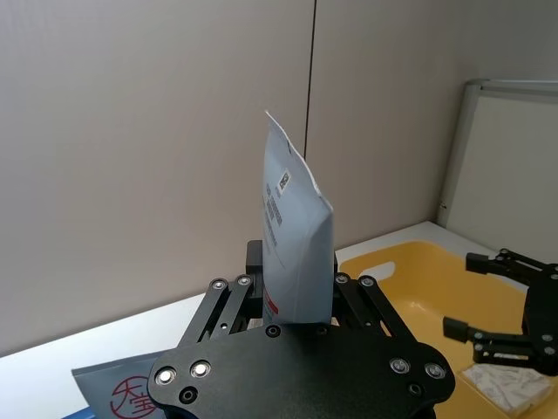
Checking: how far is the spot at pixel x=20, y=165 from my camera right now (millimetres)? Answer: 393mm
Of the spot at pixel x=318, y=284 and the spot at pixel x=409, y=313, which sits deeper in the scene? Answer: the spot at pixel x=409, y=313
The spot at pixel x=96, y=209: less than 230mm from camera? Return a boolean. Answer: false
Need depth of the spot at pixel x=312, y=393 from the camera. Answer in millimetres. Answer: 95mm
The spot at pixel x=196, y=371: less than 43mm from camera? Return a boolean. Answer: false
Camera-to-spot at pixel x=174, y=376 range (millimetres)? Answer: 103mm
